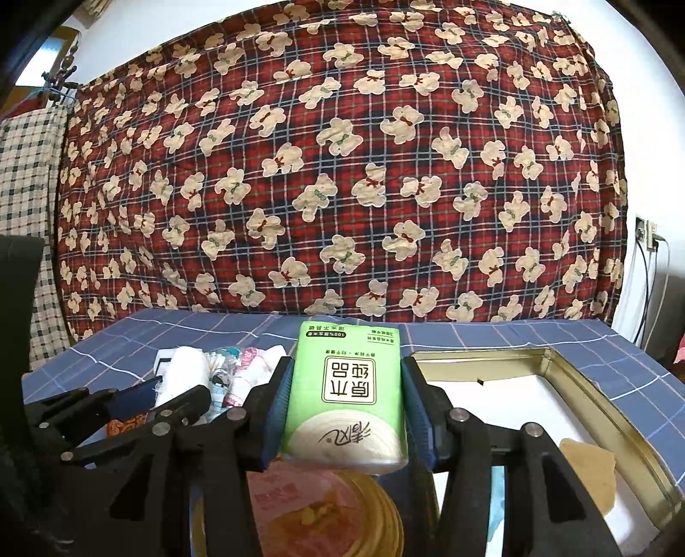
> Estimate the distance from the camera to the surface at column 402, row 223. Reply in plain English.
43.7 centimeters or so.
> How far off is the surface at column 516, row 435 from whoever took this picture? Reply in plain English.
Around 6.6 centimeters.
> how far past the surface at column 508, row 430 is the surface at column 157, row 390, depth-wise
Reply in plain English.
Roughly 6.8 centimeters.
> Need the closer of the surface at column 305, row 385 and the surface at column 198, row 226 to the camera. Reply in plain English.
The closer one is the surface at column 305, row 385.
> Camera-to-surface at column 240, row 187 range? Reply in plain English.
Estimated at 41.7 centimeters.
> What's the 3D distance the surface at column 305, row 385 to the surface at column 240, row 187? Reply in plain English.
Around 42.6 centimeters, point to point.
